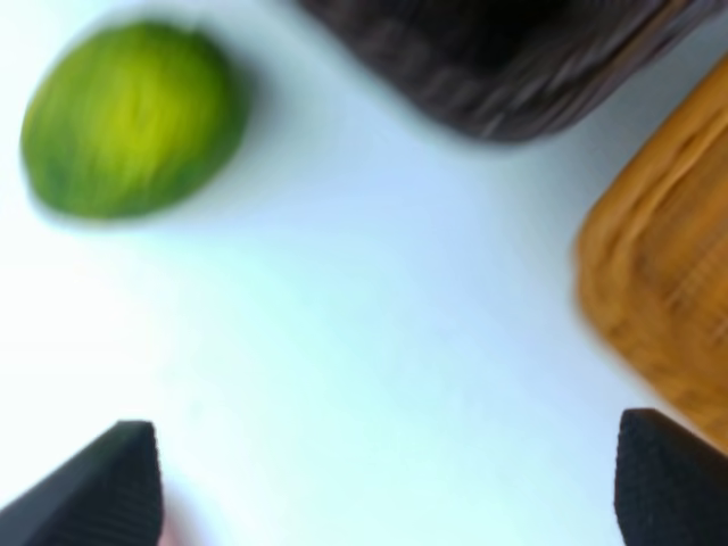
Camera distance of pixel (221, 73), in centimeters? 23.3 cm
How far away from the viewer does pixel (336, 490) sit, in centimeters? 29.2 cm
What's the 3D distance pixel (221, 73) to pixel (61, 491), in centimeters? 17.2 cm
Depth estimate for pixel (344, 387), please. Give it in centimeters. 28.8 cm
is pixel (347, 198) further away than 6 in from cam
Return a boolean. true
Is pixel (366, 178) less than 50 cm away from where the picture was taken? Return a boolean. true
